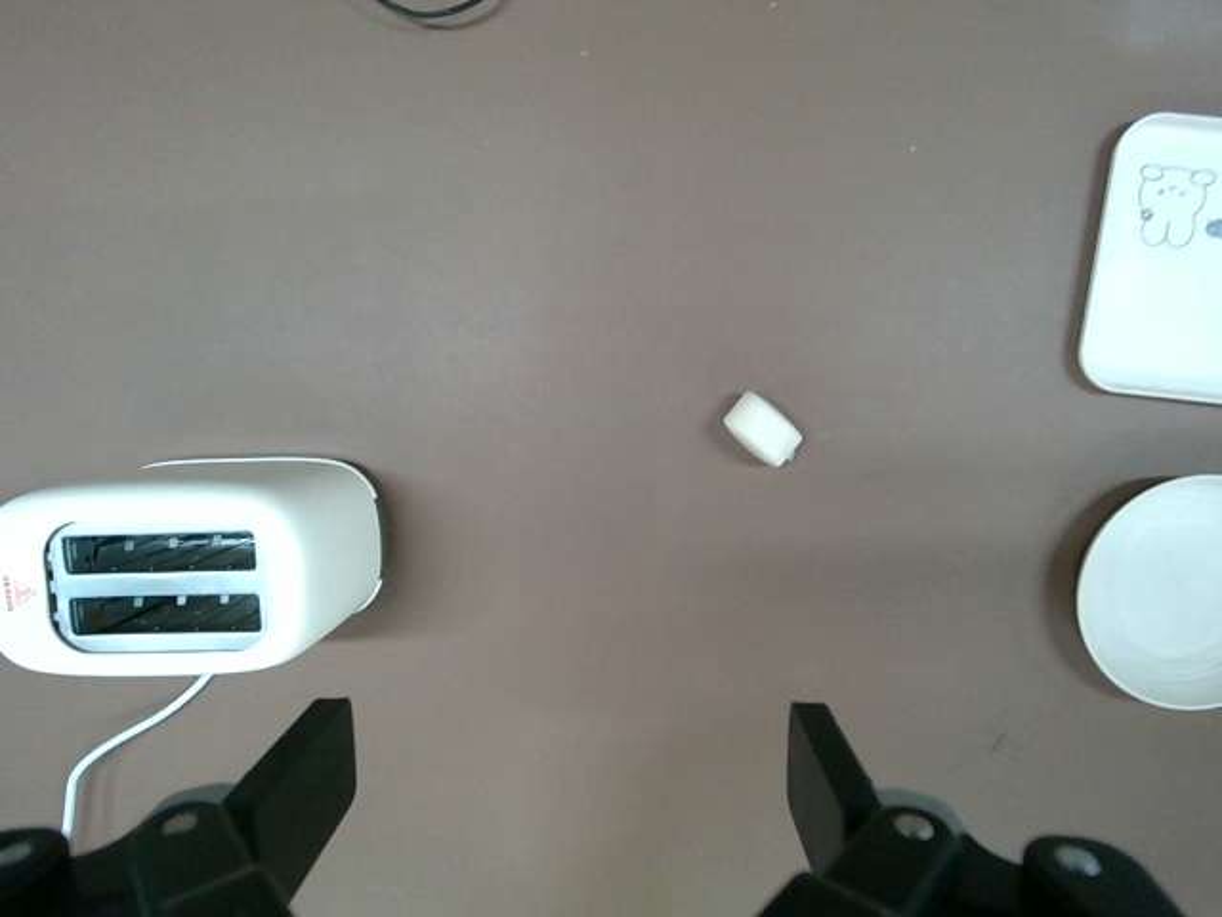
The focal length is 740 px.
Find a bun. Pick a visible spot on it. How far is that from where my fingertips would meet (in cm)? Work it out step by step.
Where the fingertips would meet: at (570, 746), depth ≈ 16.4 cm
Bun: at (766, 426), depth ≈ 58.7 cm
Forward = object depth - fingertip depth = 58.7 - 16.4 = 42.3 cm
Right of the fingertips ≈ 12.9 cm
Down from the fingertips ≈ -9.4 cm
Distance = √(forward² + right² + down²) = √(42.3² + 12.9² + (-9.4)²) = 45.2 cm
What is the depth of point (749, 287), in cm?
61.1
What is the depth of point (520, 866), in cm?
66.7
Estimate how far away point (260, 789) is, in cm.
11.7
